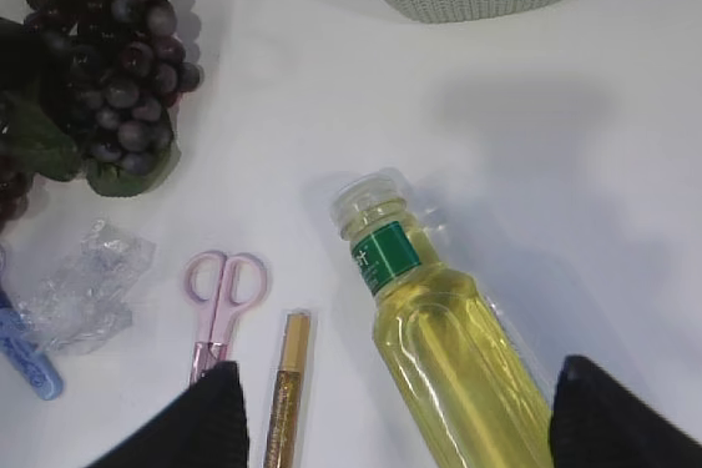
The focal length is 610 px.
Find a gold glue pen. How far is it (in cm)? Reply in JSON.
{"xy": [278, 461], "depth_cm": 33.4}
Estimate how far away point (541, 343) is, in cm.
33.4
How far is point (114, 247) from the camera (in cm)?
38.9
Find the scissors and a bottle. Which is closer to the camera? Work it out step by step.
Scissors: pixel (220, 311), depth ≈ 36.4 cm
Bottle: pixel (475, 402), depth ≈ 28.2 cm
Comparison: 28.2 < 36.4
Closer: bottle
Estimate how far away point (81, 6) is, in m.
0.367
